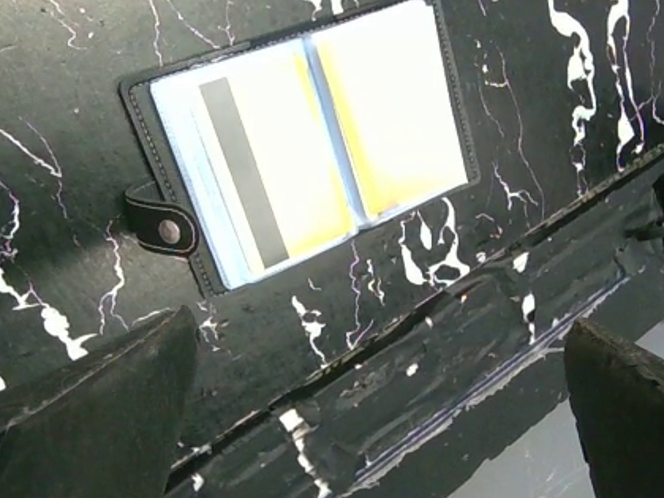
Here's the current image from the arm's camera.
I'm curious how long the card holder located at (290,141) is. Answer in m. 0.171
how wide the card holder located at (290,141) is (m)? 0.098
